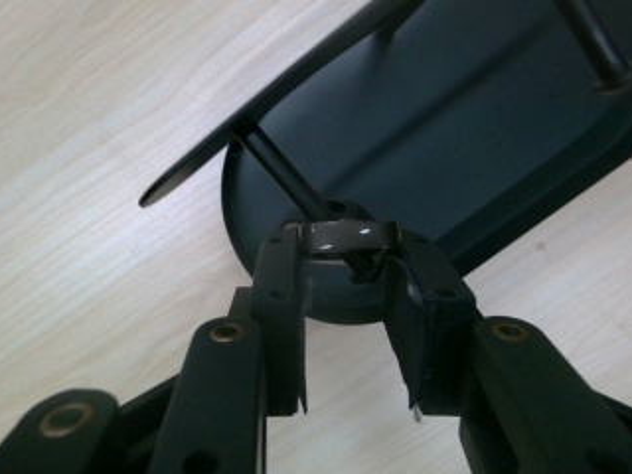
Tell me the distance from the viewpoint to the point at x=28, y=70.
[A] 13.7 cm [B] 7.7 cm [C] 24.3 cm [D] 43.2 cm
C
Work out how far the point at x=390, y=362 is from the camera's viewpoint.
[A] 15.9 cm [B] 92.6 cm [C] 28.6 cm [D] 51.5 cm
C
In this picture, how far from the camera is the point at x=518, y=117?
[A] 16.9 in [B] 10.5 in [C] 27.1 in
B
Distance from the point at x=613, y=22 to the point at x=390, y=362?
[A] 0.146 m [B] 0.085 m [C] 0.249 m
C
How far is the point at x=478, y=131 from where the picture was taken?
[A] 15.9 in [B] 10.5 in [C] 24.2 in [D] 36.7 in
B
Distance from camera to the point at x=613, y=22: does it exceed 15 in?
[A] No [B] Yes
A
